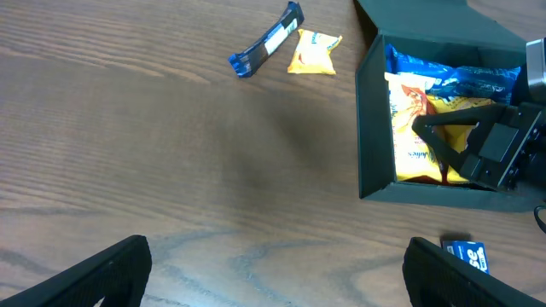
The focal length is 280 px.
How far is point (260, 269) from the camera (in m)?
0.295
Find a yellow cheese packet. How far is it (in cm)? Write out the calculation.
Pixel: (311, 62)
Edges: (311, 73), (318, 33)
Size in the image = √((318 - 311)² + (73 - 33)²) = 41 px
Physical size ≈ 5.4 cm
Depth = focal length × physical size / size in the image = 280 × 5.4 / 41 = 36.9 cm
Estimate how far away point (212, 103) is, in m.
0.357
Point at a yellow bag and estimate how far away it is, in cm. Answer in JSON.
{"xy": [415, 162], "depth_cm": 27.8}
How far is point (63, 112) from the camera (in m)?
0.336
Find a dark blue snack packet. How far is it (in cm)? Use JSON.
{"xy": [247, 60], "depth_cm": 35.5}
